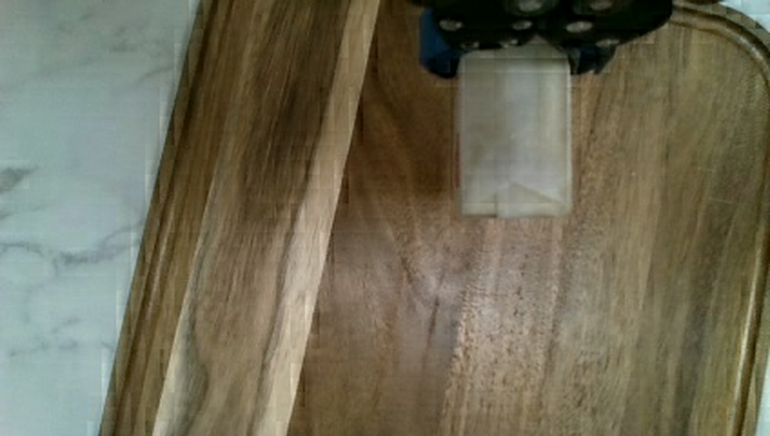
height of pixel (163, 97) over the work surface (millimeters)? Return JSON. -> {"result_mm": 0}
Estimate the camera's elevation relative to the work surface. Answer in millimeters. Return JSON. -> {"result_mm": 295}
